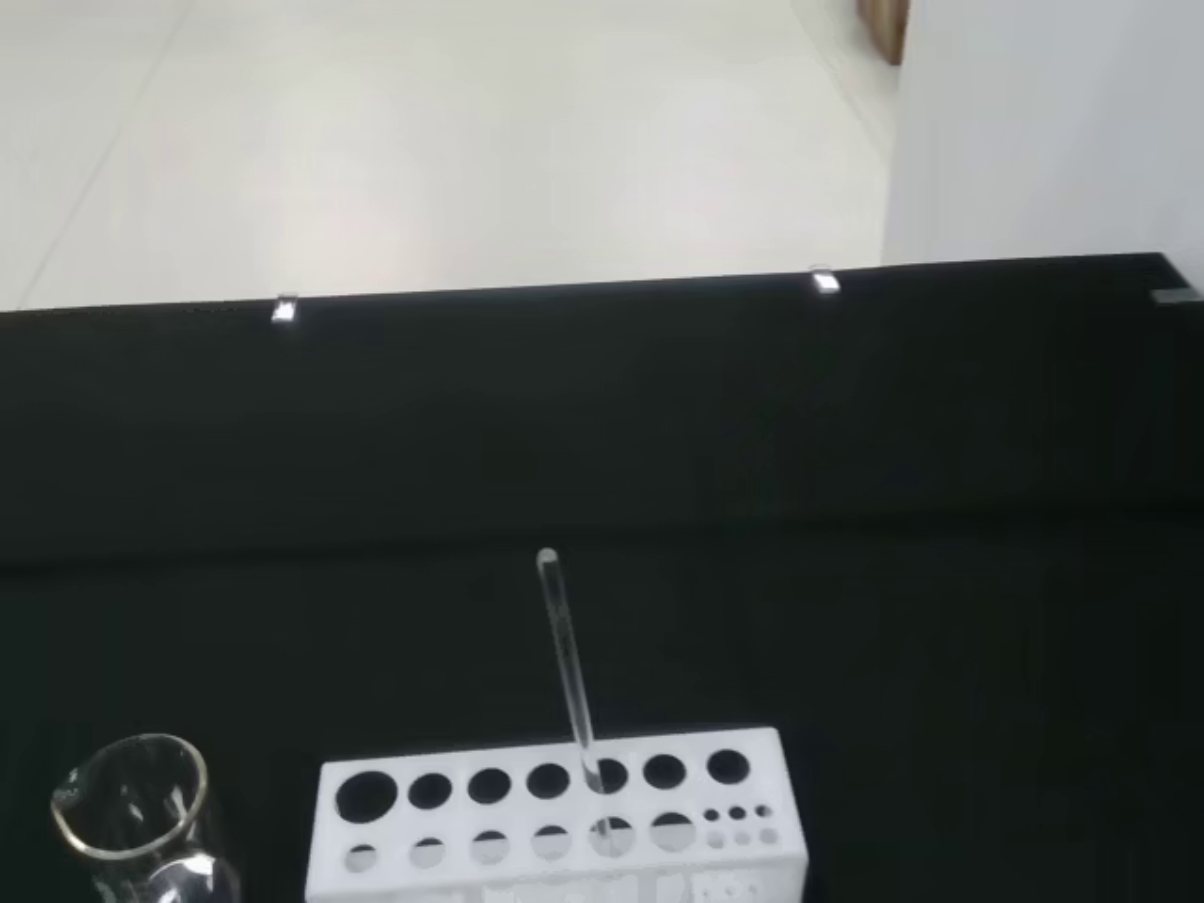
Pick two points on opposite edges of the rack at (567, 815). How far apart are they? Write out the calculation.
True span ≈ 22.8 cm
Opposite edges: (315, 814), (798, 814)
Span in pixels = 798 − 315 = 483 px
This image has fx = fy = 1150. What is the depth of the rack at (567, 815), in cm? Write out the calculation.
Depth = focal length × true span ÷ span in pixels = 1150 × 22.8 ÷ 483 = 54.3 cm
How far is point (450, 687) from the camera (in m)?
0.712
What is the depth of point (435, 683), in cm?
71.4
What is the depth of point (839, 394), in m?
0.941
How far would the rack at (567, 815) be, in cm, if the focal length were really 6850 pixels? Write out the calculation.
Depth = focal length × true span ÷ span in pixels = 6850 × 22.8 ÷ 483 = 323.4 cm
